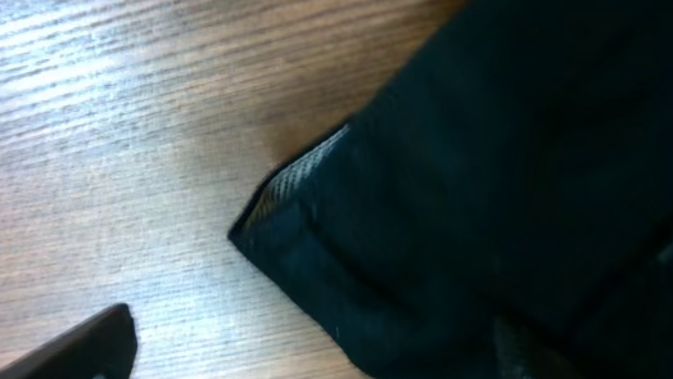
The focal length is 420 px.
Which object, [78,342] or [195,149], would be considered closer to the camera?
[78,342]

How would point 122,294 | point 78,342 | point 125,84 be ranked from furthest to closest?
point 122,294, point 125,84, point 78,342

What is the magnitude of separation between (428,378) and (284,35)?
12.7cm

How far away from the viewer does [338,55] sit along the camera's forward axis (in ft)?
0.380

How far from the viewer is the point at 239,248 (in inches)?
5.32

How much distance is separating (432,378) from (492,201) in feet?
0.227

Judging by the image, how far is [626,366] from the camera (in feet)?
0.566

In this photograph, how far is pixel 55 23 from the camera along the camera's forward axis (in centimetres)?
10.4

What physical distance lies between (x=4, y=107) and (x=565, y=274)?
0.181 m

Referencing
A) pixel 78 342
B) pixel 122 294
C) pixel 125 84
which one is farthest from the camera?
pixel 122 294

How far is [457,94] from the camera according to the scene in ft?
0.392

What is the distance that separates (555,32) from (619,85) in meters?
0.026

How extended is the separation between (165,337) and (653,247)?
170 mm

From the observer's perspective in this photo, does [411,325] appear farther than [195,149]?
Yes

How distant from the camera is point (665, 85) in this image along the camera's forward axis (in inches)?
4.88

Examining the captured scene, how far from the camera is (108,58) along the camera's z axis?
10.9 cm

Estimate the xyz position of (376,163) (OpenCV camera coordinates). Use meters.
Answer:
(0.012, -0.008, 0.125)

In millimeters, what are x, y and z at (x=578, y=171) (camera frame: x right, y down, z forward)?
(75, -6, 132)

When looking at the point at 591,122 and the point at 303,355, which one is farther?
the point at 303,355

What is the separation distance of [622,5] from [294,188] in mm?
105

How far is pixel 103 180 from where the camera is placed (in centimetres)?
12.1

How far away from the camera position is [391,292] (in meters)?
0.140

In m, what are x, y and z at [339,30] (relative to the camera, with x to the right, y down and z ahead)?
(0.001, -0.044, 0.113)
